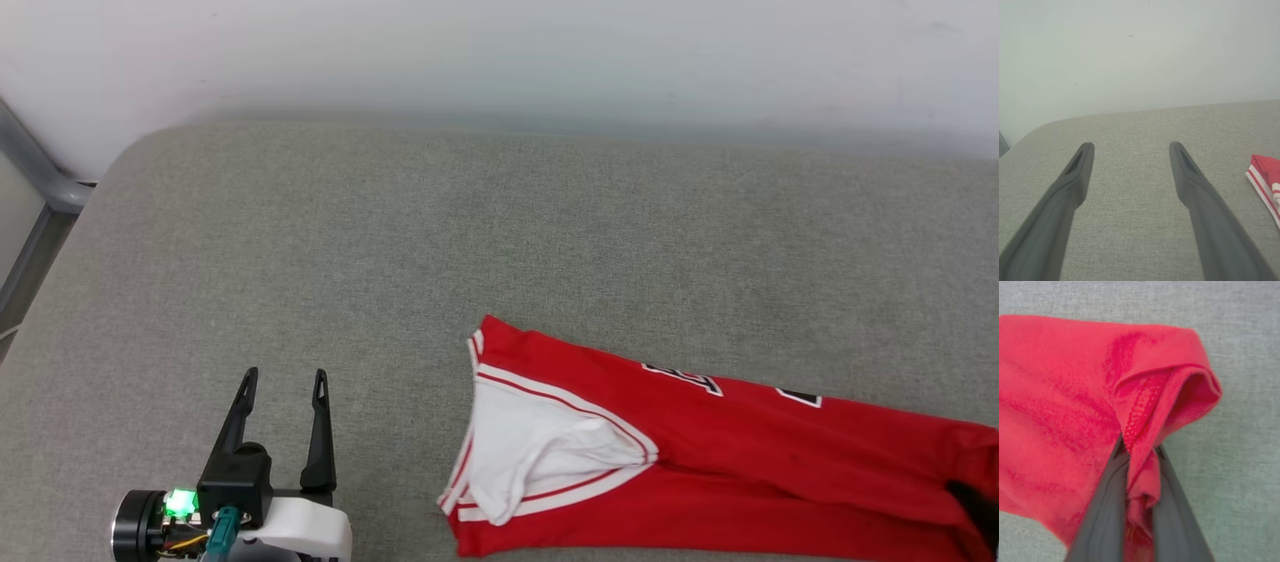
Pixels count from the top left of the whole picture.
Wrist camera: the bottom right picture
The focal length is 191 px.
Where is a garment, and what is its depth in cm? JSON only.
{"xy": [1005, 398], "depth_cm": 12.6}
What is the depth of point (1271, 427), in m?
0.100
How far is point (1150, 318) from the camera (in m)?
0.113
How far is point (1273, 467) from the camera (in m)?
0.100
